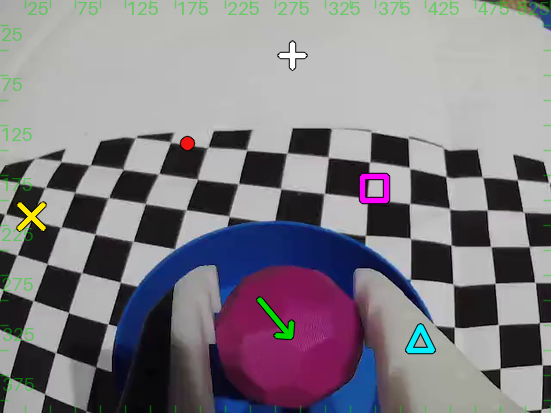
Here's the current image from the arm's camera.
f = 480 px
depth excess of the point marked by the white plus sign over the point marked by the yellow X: 79 mm.
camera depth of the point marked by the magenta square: 219 mm.
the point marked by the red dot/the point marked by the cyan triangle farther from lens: The point marked by the red dot.
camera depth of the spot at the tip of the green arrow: 98 mm.
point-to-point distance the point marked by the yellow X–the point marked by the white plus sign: 179 mm.
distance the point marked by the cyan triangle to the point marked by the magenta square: 138 mm.
